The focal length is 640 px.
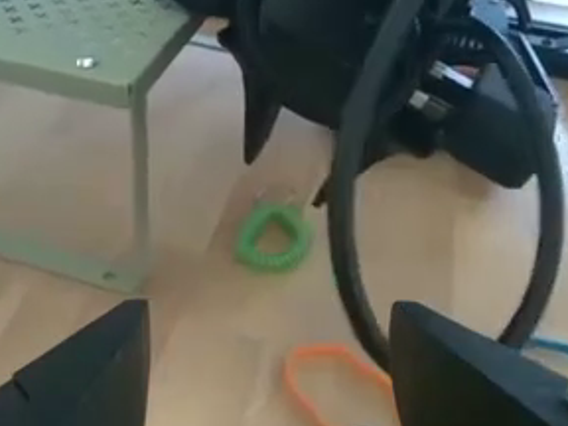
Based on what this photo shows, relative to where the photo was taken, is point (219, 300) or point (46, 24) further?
point (219, 300)

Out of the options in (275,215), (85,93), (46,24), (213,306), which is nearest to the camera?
(85,93)

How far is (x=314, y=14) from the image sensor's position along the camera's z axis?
232mm

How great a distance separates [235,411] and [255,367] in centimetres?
2.7

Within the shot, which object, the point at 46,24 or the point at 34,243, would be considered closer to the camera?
the point at 46,24

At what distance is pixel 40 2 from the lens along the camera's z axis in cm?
28.3

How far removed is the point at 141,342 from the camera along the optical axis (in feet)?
0.297

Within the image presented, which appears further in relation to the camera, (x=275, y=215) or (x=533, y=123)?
(x=275, y=215)

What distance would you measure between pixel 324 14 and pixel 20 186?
248 mm

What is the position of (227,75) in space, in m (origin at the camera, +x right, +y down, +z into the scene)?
(-0.048, -0.113, 0.528)

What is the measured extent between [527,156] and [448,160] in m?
0.200

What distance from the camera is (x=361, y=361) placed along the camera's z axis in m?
0.323

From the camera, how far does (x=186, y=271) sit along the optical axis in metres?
0.356

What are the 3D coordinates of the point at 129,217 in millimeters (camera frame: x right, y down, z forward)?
(-95, 3, 382)

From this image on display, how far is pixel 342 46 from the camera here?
227 millimetres

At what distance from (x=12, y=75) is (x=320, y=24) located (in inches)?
4.91

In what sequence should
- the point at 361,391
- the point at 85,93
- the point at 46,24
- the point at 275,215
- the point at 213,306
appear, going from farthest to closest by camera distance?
the point at 275,215
the point at 213,306
the point at 361,391
the point at 46,24
the point at 85,93

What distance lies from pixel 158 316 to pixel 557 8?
1.763 ft

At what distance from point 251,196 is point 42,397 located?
0.348 meters

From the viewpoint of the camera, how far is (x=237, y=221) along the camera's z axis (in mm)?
392

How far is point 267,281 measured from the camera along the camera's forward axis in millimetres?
359

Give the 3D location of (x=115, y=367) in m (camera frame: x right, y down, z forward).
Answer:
(-0.021, 0.019, 0.078)

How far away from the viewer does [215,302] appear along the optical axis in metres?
0.341
